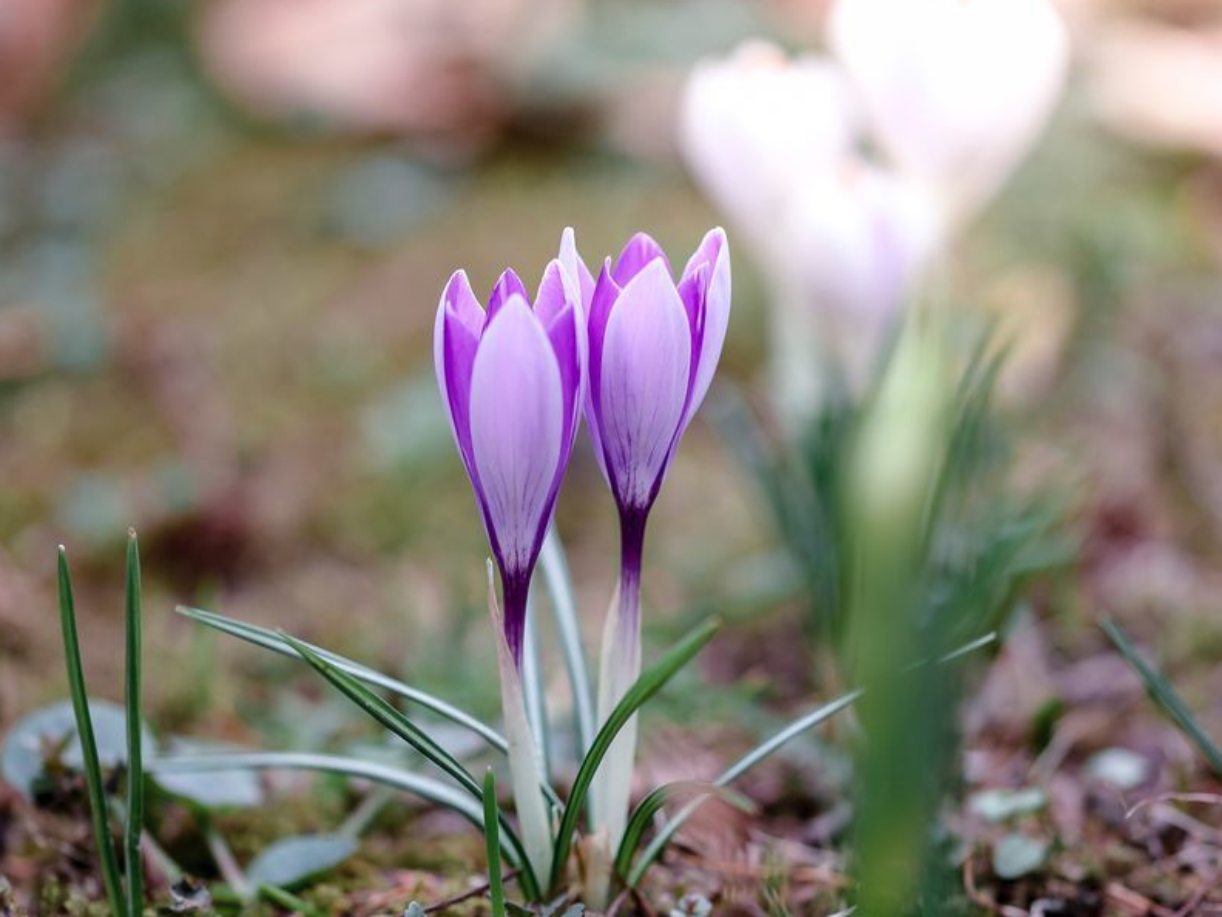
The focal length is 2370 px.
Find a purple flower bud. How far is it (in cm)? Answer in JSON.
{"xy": [511, 408], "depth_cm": 26.1}
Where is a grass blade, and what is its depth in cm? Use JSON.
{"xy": [133, 740], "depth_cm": 27.9}
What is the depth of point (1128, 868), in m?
0.329
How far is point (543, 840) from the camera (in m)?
0.286
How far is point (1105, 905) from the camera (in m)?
0.320
